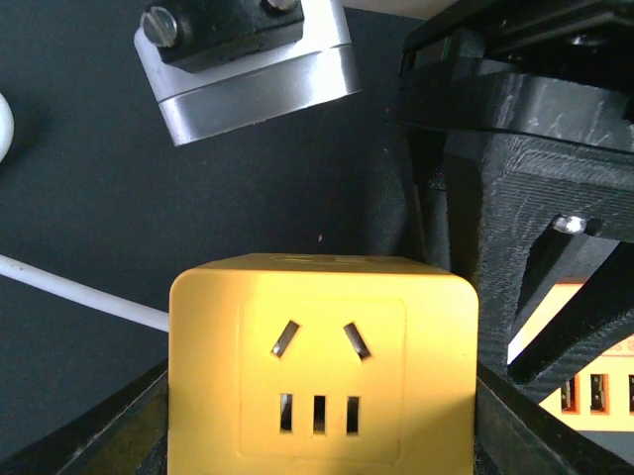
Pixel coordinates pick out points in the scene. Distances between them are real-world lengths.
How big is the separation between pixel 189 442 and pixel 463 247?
0.066 meters

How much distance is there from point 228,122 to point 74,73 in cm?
13.3

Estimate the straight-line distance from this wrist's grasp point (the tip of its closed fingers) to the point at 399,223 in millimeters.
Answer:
84

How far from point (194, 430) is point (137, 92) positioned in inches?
6.05

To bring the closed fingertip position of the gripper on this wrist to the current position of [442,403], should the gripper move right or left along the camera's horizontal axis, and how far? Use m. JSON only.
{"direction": "right", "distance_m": 0.022}

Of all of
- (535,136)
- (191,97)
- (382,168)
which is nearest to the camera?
(535,136)

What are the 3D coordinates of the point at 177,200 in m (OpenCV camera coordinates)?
(-0.061, -0.018, 0.169)

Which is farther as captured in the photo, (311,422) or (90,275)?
(90,275)

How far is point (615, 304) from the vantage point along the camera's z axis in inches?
3.25

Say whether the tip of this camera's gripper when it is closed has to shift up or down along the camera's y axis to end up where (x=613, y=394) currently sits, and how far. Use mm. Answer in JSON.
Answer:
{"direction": "down", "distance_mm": 19}

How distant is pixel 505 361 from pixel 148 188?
15.2 centimetres

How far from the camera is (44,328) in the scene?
17.2cm

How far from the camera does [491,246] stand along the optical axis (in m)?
0.075

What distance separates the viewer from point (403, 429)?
70mm

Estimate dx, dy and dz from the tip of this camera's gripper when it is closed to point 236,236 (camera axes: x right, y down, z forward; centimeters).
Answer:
(-3.6, -3.5, 7.1)

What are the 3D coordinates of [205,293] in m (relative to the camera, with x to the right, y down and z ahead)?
(-0.021, 0.010, 0.072)

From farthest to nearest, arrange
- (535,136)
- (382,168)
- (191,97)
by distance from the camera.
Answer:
(382,168), (191,97), (535,136)

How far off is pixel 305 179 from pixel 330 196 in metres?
0.013

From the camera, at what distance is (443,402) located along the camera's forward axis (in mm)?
70

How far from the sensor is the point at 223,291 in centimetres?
7.2

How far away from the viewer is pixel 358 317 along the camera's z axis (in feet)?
0.233

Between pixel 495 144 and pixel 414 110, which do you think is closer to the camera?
pixel 495 144

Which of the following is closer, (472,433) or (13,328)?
(472,433)

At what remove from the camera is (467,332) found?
0.071 m

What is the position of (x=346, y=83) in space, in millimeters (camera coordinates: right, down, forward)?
(6, -35, 86)

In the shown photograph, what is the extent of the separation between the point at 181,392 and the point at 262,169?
0.365 feet

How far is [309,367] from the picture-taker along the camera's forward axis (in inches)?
2.80
